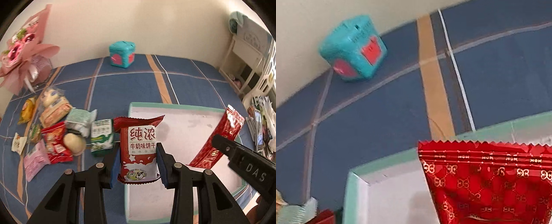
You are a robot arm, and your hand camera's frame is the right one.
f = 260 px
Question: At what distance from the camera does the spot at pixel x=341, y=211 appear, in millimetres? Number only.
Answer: 275

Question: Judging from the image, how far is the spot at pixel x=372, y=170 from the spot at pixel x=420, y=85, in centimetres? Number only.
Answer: 13.4

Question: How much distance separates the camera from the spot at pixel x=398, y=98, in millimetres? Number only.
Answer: 351

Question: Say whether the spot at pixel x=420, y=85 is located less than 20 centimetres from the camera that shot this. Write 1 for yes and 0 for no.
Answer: 0

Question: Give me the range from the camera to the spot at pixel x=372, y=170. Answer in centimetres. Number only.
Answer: 26.5

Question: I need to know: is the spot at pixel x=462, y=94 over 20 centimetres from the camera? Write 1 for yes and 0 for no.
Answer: 1

